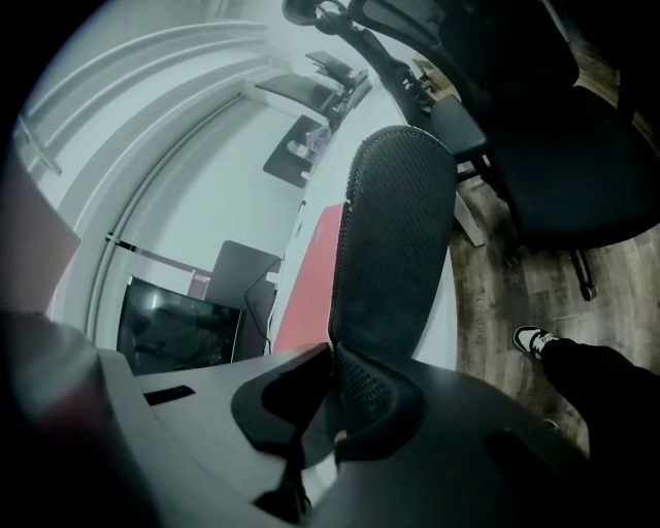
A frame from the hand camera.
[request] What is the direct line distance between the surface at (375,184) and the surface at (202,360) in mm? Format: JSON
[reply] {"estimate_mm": 542}
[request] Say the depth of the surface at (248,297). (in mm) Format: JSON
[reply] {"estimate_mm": 531}
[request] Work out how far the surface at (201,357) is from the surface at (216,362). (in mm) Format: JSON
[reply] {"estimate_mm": 43}
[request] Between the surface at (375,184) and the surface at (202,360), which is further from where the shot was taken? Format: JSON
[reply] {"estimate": "surface at (202,360)"}
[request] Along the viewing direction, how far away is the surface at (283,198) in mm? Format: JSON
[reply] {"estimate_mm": 1032}
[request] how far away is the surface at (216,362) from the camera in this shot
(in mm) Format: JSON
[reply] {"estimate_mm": 335}
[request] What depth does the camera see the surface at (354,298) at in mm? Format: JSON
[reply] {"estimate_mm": 109}
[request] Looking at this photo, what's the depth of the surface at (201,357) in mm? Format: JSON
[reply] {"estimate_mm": 317}
